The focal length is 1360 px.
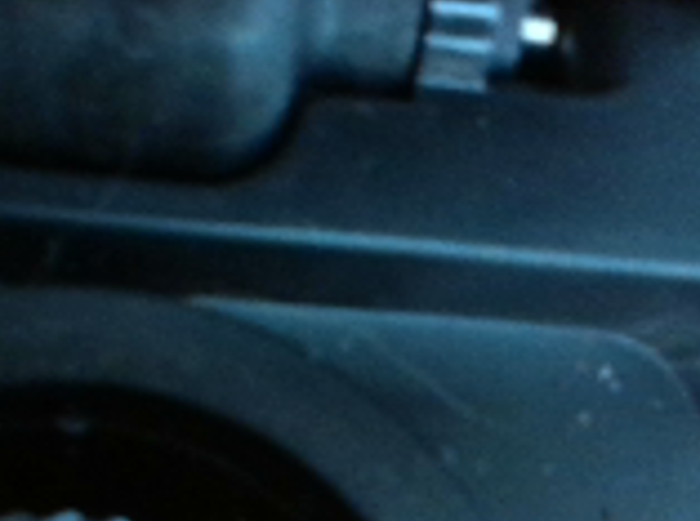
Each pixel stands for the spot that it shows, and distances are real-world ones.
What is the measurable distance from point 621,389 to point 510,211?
0.017 meters

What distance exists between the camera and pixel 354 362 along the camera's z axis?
0.298ft

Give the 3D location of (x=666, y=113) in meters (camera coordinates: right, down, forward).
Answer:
(0.021, -0.010, 0.092)

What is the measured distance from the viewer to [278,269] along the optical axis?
0.086 meters

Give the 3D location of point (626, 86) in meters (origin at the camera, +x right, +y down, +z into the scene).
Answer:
(0.018, -0.011, 0.092)

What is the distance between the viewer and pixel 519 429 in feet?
0.304

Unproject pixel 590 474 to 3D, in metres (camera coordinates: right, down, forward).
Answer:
(0.016, 0.014, 0.093)

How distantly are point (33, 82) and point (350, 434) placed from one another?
2.8 cm

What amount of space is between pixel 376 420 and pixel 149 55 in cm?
2.6

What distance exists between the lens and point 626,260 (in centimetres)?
8.9

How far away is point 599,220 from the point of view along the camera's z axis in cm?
8.9

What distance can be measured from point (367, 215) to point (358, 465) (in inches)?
0.61

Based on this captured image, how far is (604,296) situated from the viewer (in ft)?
0.299

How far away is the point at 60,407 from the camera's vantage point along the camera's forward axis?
0.271 feet

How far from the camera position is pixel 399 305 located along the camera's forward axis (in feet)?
0.300

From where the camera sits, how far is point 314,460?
0.081 metres

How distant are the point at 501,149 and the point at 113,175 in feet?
0.082

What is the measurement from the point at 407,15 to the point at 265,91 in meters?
0.011
